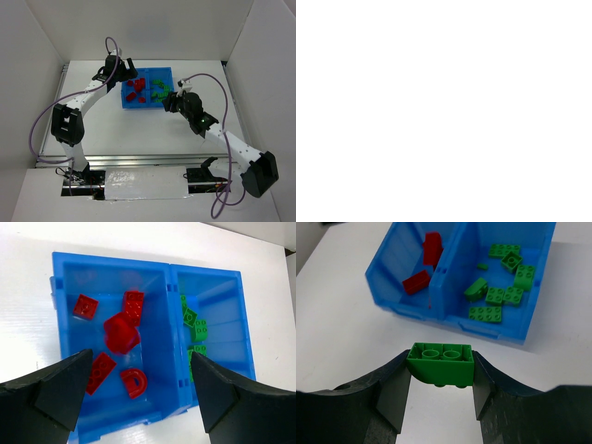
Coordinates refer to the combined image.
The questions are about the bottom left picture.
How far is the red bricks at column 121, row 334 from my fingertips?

Around 5.0 inches.

